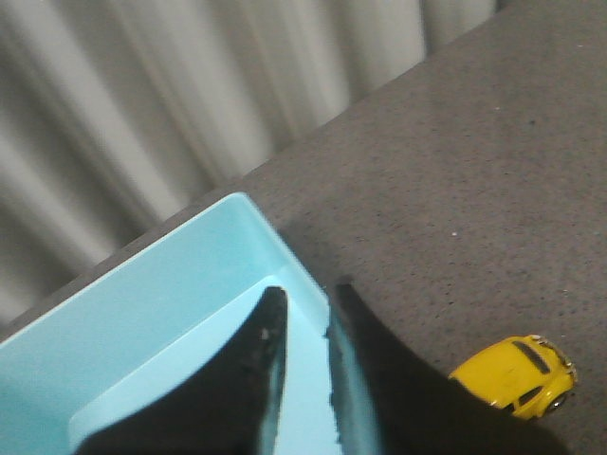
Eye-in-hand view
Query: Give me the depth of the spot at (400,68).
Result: 65.8 cm
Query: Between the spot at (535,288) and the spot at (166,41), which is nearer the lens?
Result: the spot at (535,288)
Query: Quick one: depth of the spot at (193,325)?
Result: 43.4 cm
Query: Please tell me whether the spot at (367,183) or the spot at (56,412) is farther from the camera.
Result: the spot at (367,183)
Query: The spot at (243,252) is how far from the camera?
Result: 42.3 cm
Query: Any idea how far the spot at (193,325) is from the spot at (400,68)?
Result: 44.6 cm
